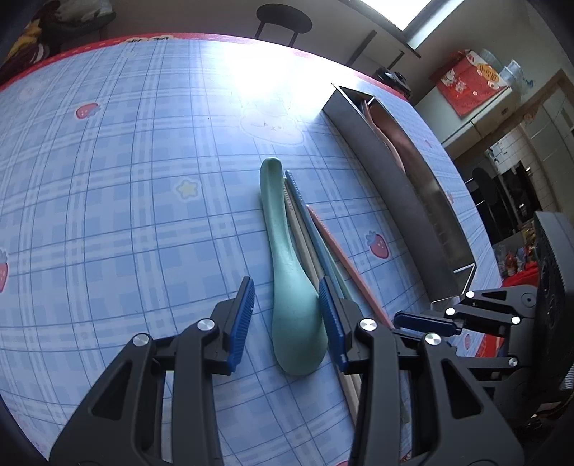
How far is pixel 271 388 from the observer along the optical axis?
10.8 cm

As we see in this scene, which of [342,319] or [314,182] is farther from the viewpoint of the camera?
[314,182]

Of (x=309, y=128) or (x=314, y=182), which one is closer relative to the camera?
(x=314, y=182)

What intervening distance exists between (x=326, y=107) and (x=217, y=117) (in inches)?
5.71

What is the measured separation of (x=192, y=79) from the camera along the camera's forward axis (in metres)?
0.185

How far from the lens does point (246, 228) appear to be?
0.145 meters

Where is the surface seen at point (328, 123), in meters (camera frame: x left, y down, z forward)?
(-0.051, -0.130, 0.245)

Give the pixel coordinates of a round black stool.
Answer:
(283,15)

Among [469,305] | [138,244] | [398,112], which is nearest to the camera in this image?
[138,244]

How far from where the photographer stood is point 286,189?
0.167m

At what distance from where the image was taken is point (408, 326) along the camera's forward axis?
0.152 m

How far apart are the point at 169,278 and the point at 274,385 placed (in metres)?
0.089

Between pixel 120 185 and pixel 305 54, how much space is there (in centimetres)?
43.3

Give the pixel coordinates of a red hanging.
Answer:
[470,84]

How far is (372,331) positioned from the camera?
7.4 cm

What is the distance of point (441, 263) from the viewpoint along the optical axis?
177 millimetres

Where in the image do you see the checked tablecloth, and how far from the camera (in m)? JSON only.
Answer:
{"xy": [125, 214], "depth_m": 0.112}

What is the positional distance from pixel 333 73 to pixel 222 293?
17.09 inches

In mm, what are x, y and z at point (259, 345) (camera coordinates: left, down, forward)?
(16, 68, 118)

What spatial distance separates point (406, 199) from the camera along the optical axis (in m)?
0.198

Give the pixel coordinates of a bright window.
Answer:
(401, 9)

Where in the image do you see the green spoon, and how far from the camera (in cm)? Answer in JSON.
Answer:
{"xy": [290, 286], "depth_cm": 12.5}
